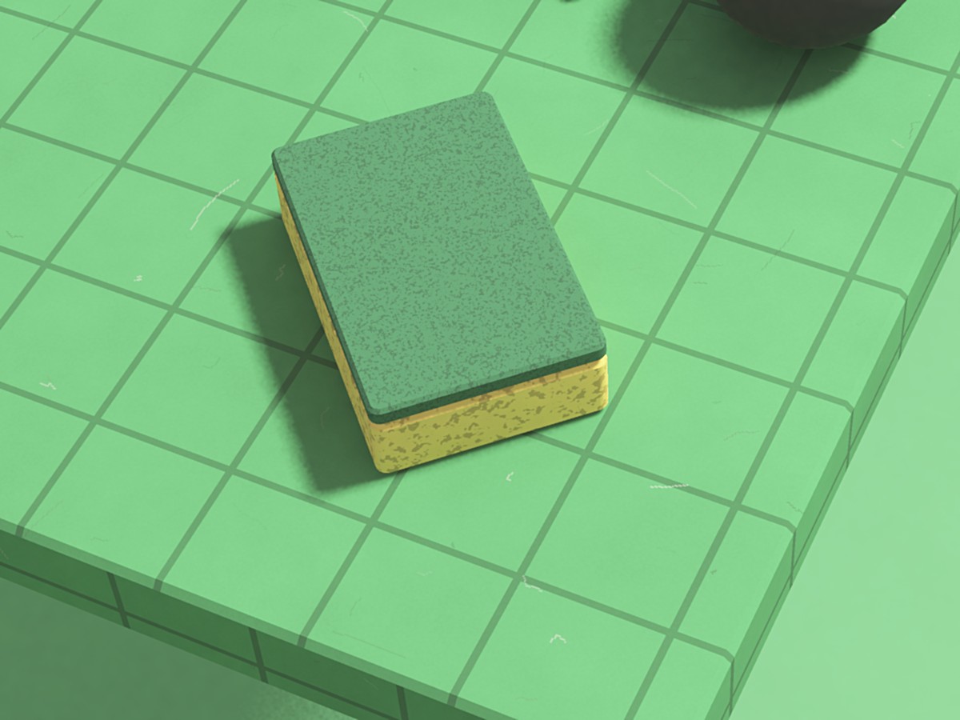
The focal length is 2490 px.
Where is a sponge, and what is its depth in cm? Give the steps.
Position in the image: (440, 282)
Opposite edges: (321, 322), (556, 234)
Span in the image = √((556 - 321)² + (322 - 234)²) = 251 px
True span ≈ 6.5 cm
Depth = focal length · true span / span in the image = 2490 · 6.5 / 251 = 64.5 cm
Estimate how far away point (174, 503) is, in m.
0.631
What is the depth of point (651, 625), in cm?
60.1
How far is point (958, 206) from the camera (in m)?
0.693
